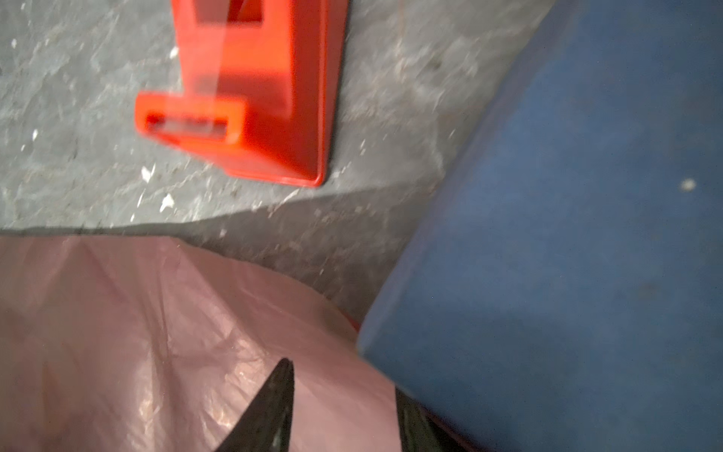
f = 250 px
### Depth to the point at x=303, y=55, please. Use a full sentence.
The point at x=303, y=55 appears at a camera distance of 10.0 centimeters.

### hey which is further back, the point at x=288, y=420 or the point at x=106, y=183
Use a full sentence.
Between the point at x=288, y=420 and the point at x=106, y=183, the greater distance from the camera belongs to the point at x=106, y=183.

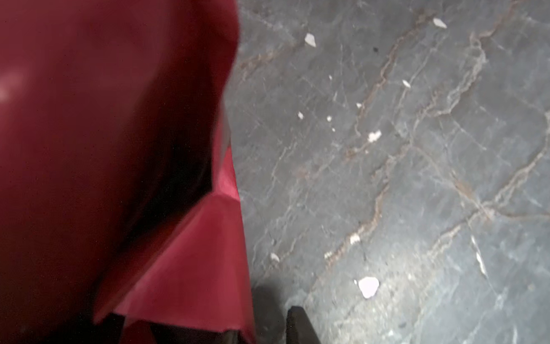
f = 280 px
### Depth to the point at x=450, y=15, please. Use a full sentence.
The point at x=450, y=15 appears at a camera distance of 13.0 centimeters.

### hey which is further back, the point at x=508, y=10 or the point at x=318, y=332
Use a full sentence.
Between the point at x=508, y=10 and the point at x=318, y=332, the greater distance from the camera belongs to the point at x=508, y=10.

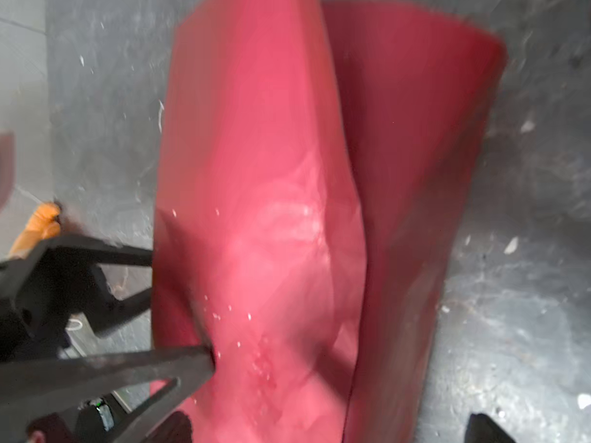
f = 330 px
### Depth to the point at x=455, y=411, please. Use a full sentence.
The point at x=455, y=411 appears at a camera distance of 14.5 centimeters.

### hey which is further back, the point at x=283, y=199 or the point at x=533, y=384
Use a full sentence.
Between the point at x=283, y=199 and the point at x=533, y=384, the greater distance from the camera belongs to the point at x=533, y=384.

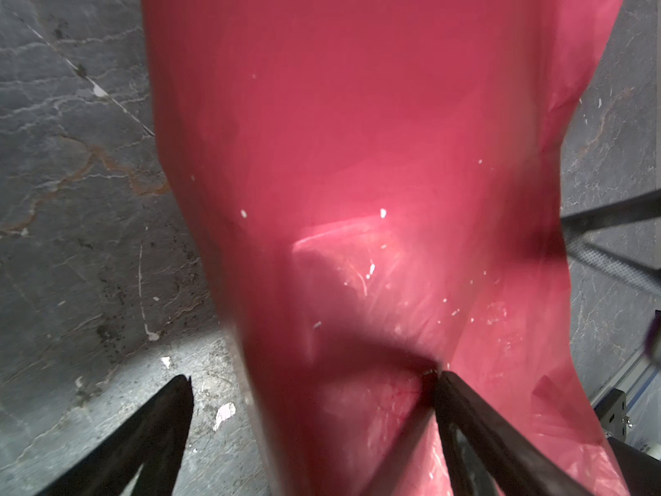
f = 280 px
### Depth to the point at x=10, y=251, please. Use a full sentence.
The point at x=10, y=251 appears at a camera distance of 9.1 centimeters.

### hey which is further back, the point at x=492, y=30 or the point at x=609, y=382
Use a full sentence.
Between the point at x=492, y=30 and the point at x=609, y=382, the greater distance from the camera belongs to the point at x=609, y=382.

